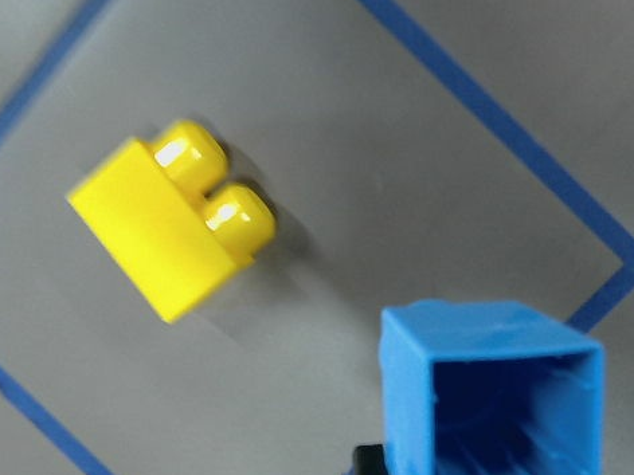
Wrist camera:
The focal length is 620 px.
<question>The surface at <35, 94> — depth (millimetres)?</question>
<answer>283</answer>
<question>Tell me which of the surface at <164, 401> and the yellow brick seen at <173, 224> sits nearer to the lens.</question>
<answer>yellow brick seen at <173, 224></answer>
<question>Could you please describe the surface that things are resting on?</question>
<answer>A grey surface with blue lines</answer>
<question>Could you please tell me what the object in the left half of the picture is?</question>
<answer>It is a yellow toy building brick with two rounded studs.</answer>
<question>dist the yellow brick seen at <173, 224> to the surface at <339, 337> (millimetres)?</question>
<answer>85</answer>
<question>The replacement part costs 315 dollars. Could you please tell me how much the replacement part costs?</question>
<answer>The replacement part costs 315 dollars.</answer>
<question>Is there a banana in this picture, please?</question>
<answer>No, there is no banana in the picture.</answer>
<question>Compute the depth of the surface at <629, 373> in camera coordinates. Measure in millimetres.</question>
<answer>253</answer>
